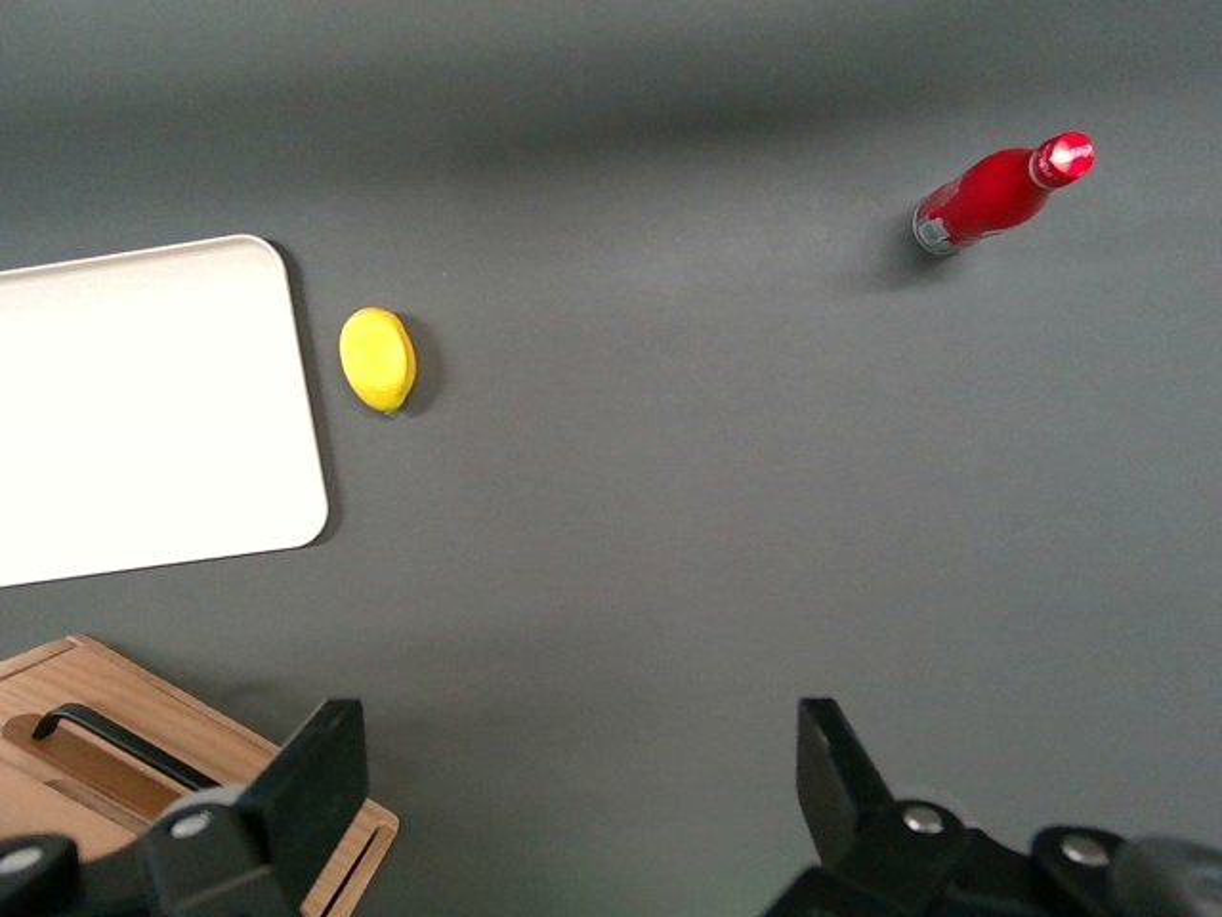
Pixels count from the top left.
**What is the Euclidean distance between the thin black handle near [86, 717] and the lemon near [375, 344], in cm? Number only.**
35.7

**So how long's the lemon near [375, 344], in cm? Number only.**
8.1

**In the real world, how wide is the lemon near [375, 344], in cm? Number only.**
5.6

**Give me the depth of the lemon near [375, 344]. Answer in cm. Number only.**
59.2

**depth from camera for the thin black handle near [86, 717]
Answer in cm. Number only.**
55.2

